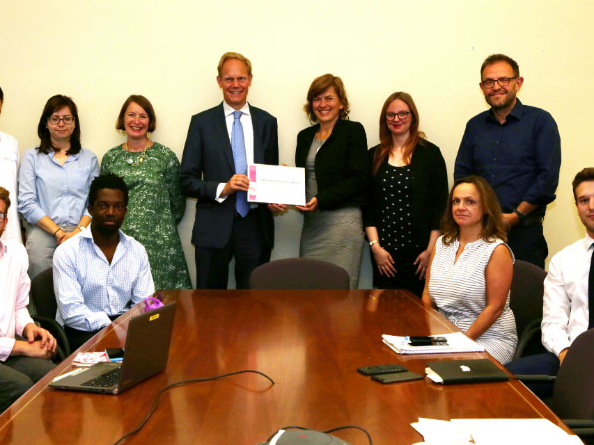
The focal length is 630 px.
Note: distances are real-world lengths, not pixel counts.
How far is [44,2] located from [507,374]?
4.51 m

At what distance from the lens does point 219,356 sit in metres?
2.19

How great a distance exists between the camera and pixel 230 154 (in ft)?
14.5

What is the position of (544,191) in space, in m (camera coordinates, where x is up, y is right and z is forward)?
(0.20, 1.56, 4.01)

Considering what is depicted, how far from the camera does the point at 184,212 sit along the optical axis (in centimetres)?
492

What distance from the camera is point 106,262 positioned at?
3254 millimetres

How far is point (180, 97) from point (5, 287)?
2.42 meters

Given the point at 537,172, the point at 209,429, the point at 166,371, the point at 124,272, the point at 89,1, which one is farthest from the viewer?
the point at 89,1

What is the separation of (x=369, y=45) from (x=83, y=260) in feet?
9.58

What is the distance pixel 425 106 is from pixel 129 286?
289cm

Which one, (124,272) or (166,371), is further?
(124,272)

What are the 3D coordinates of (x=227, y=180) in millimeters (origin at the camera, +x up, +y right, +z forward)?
(294, -485, 4409)

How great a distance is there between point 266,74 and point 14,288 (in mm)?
2709

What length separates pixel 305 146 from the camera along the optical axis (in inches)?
180

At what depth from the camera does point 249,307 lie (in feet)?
9.75

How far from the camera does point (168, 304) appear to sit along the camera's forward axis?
2048 millimetres

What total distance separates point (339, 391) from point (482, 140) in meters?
2.89

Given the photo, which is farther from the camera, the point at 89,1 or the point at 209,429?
the point at 89,1

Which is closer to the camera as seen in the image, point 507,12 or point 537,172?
point 537,172

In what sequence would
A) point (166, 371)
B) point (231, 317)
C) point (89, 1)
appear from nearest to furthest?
point (166, 371) < point (231, 317) < point (89, 1)

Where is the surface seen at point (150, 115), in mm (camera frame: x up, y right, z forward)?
(798, -1085, 4688)

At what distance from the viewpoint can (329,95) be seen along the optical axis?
175 inches

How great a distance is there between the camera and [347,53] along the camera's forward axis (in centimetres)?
501
